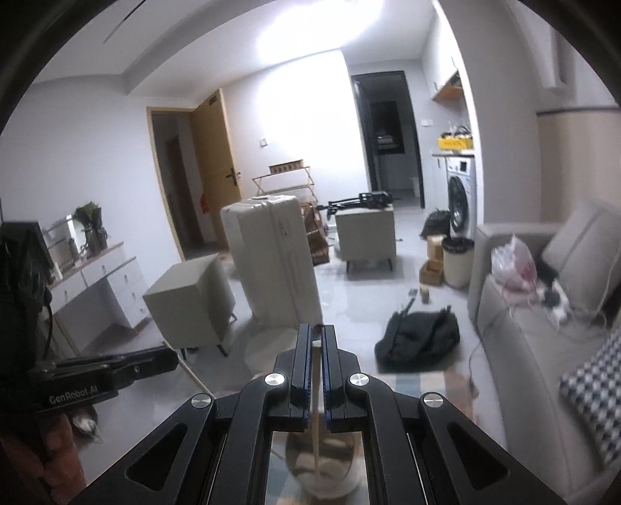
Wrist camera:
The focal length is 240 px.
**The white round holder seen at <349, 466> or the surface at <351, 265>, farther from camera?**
the surface at <351, 265>

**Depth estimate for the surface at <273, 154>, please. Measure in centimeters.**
267 centimeters

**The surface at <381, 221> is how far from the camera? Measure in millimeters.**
1633 millimeters

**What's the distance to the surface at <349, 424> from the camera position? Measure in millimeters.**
67 millimeters

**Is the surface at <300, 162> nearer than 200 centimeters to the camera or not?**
no

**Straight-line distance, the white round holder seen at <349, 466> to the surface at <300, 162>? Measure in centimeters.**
261 centimeters

